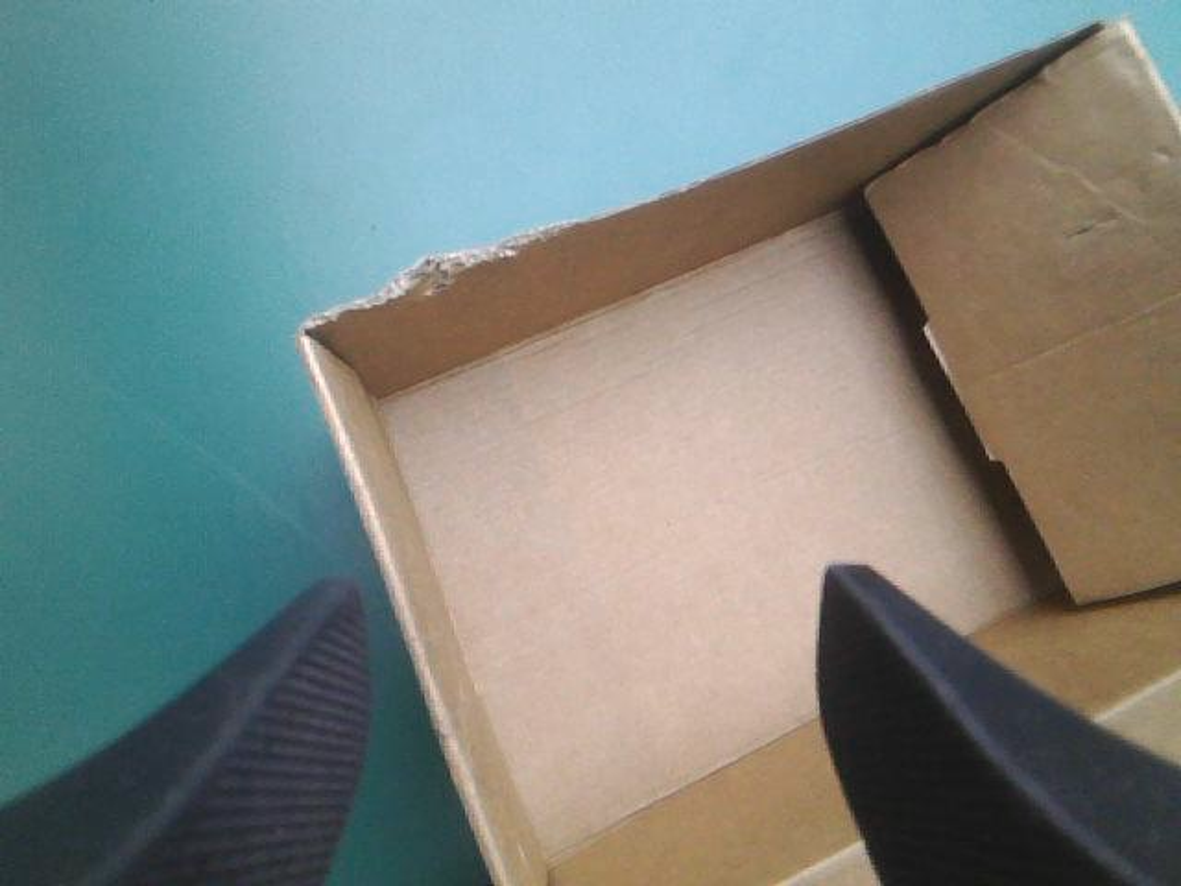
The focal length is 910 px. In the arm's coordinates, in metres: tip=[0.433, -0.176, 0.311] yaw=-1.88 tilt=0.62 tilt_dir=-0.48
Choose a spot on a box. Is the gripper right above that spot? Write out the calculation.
Box: pixel (617, 429)
Spot straight below the gripper: (519, 635)
Gap right in the picture ≈ 0.039 m
Gap up in the picture ≈ 0.078 m
Picture right, in the arm's axes = (cos(yaw), sin(yaw)) = (cos(-1.88), sin(-1.88)) = (-0.304, -0.953)
Picture up, in the arm's axes = (-sin(yaw), cos(yaw)) = (0.953, -0.304)
Move = gap right × picture right + gap up × picture up = 0.039 × (-0.304, -0.953) + 0.078 × (0.953, -0.304) = (0.062, -0.061) m
Target = tip + move = (0.433, -0.176) + (0.062, -0.061) = (0.495, -0.237) m
Distance to move = √(0.062² + (-0.061)²) = 0.087 m
Lined up (within 0.02 m)? 0.087 ≥ 0.02, so no
